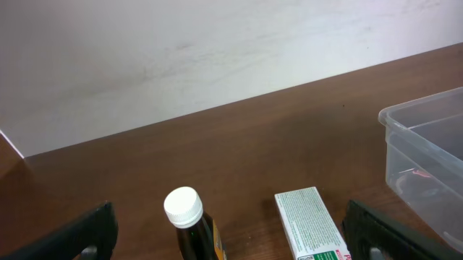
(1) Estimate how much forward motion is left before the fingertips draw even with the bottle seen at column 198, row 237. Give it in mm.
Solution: 57 millimetres
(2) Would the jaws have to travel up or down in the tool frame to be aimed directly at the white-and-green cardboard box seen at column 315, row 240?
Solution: down
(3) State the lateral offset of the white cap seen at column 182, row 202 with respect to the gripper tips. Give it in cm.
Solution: 3.6 centimetres left
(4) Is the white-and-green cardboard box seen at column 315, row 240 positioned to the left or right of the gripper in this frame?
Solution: right
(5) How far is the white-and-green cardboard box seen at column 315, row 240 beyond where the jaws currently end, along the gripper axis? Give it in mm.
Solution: 88 millimetres
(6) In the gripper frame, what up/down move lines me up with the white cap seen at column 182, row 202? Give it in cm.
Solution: 5.2 centimetres down
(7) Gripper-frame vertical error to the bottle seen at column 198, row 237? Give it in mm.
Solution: 84 millimetres down
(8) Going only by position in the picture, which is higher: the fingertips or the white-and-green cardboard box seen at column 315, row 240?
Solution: the fingertips
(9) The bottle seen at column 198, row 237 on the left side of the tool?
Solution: yes
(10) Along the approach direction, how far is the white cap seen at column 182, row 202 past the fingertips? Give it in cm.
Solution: 6.2 centimetres
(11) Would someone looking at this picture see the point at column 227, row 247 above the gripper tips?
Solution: no
